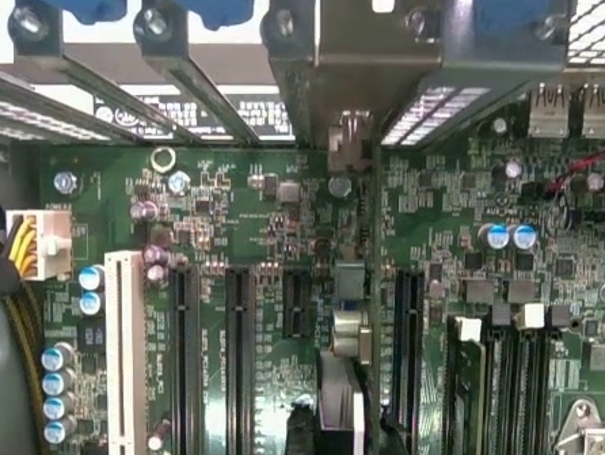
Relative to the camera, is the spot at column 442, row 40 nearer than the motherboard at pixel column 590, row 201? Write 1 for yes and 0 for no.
1
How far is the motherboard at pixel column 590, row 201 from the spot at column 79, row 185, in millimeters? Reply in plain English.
I'd say 186 millimetres.
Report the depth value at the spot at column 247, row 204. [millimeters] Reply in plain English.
196 millimetres.
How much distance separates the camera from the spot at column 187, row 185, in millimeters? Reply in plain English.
196 millimetres.
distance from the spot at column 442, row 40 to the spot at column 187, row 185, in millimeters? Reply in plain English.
Straight line: 129 millimetres.
